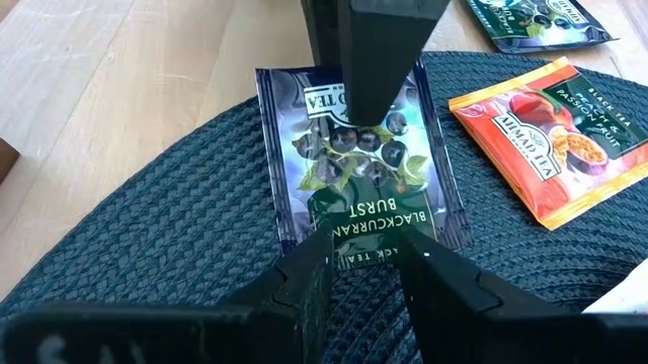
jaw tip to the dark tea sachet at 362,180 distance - 0.8 in
